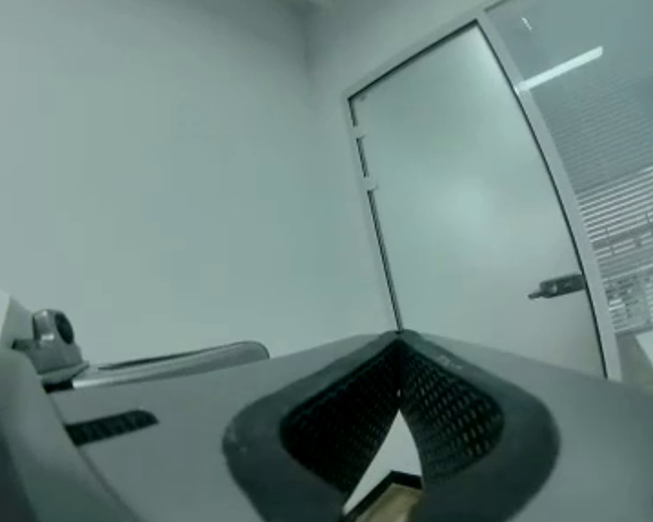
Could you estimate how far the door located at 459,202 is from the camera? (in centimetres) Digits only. 108.4
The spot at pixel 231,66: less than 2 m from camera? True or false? true
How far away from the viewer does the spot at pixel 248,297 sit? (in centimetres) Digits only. 118.8
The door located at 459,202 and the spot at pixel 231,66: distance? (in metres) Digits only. 1.391
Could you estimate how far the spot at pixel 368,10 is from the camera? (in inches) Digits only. 50.6
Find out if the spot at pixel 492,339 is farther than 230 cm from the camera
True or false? false
